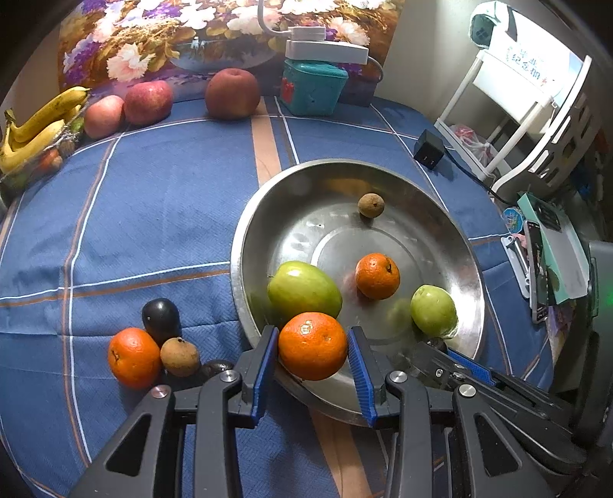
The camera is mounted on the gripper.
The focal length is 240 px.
In the actual world, point (412, 118) is how far from point (217, 126)? Use cm.
42cm.
Which object lies further away from the lens, point (412, 118) or point (236, 263)?
Point (412, 118).
Point (456, 282) is how far from the camera? Use cm.
21cm.
What distance is point (217, 126) from the camera at? Use cm.
24cm.
Point (312, 262) — depth? Use cm.
19cm.
